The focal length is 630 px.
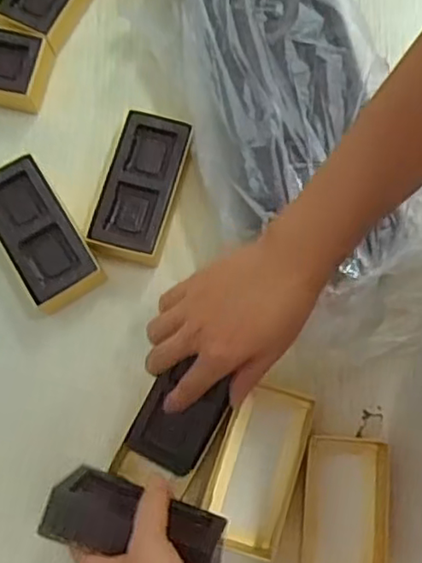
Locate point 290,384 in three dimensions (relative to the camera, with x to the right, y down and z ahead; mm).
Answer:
(61, 78, 477)

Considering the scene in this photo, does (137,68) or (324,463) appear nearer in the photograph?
(324,463)

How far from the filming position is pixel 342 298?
418 millimetres

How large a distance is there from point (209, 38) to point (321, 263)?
0.21 metres

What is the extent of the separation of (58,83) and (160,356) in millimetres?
266

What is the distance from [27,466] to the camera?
478 mm

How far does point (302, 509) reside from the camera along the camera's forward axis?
0.46 metres

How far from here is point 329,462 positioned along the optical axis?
0.47 meters

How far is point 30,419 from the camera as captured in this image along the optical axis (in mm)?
484

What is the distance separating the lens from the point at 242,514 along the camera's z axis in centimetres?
45.7

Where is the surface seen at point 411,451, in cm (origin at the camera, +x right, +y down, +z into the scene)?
(15.0, 12.7, 46.4)

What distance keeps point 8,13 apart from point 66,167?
141mm

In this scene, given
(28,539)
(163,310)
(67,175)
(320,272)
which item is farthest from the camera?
(67,175)

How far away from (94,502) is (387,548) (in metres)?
0.22

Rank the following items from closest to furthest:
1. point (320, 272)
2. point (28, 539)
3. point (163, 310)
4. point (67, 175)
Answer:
point (320, 272) < point (163, 310) < point (28, 539) < point (67, 175)

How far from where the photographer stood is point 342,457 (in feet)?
1.53

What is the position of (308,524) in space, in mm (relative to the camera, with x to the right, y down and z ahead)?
(72, 179, 458)

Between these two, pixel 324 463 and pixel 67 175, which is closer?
pixel 324 463

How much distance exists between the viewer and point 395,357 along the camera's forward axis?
477 millimetres

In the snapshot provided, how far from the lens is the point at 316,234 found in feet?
1.20

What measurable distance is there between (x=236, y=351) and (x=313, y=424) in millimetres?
128

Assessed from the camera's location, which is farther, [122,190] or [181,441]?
[122,190]

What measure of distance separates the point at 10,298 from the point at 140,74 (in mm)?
214
